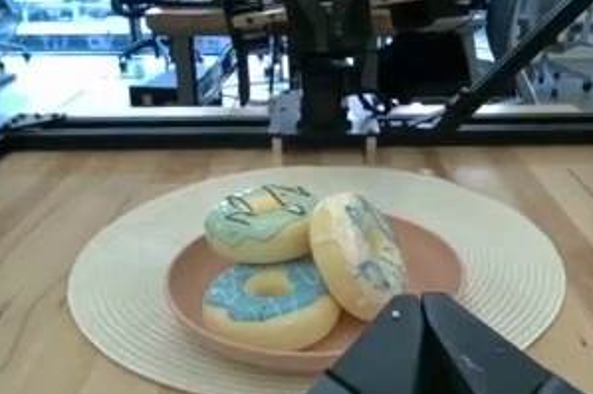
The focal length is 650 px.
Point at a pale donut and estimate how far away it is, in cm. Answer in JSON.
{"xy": [270, 307], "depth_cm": 36.7}
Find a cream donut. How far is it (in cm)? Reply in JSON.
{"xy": [354, 246], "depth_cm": 36.2}
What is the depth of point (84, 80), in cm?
401.6
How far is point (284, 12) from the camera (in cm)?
56.4
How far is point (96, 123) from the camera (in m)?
0.802
